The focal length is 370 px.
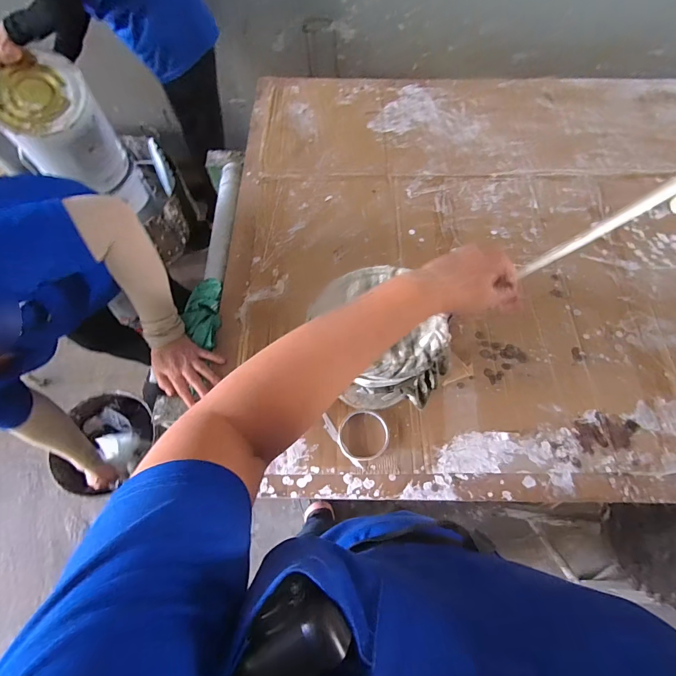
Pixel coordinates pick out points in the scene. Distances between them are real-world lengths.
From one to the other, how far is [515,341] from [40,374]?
65.19 inches

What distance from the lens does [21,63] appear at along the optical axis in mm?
1030

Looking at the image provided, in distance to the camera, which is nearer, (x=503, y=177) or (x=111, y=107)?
(x=503, y=177)

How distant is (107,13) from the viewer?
3.259 ft

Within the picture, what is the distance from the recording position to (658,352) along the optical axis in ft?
2.185

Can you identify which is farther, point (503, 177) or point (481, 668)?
point (503, 177)

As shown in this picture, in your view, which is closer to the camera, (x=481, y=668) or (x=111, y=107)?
(x=481, y=668)

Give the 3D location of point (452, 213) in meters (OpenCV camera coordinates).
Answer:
(0.252, -0.275, 0.812)

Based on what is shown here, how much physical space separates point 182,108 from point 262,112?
47.7 centimetres

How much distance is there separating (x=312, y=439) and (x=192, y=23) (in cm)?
121.6

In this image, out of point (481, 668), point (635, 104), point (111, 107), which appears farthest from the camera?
point (111, 107)

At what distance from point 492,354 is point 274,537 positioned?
99.8cm

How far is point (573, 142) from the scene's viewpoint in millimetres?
917

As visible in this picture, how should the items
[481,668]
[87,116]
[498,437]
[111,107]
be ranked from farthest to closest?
[111,107] → [87,116] → [498,437] → [481,668]

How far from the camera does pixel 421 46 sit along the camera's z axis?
149.5 centimetres

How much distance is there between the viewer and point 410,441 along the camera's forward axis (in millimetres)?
608

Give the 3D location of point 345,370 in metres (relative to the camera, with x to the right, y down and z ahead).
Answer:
(0.007, 0.028, 0.312)

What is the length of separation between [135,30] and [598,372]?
1441mm

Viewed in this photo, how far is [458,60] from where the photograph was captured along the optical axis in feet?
5.080

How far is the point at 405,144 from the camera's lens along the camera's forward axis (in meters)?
0.908

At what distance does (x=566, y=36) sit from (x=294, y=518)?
7.144 ft

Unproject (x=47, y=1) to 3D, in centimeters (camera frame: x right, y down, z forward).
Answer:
(-75.4, -87.4, 95.6)

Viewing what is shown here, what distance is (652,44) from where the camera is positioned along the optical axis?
1.549 meters
